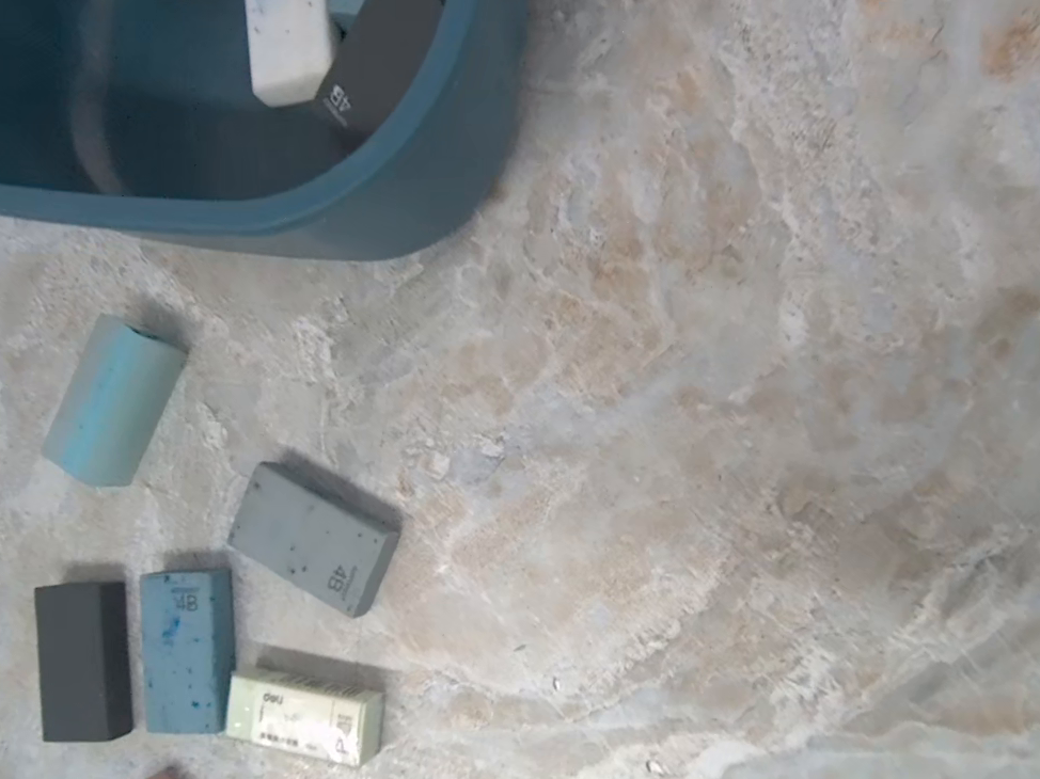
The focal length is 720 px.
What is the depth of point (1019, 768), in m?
0.177
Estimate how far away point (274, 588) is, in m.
0.216
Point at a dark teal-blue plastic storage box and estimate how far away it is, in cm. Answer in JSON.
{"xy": [41, 88], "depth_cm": 20.9}
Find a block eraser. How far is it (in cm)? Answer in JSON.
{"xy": [126, 372], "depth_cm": 21.0}
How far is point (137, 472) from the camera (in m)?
0.225
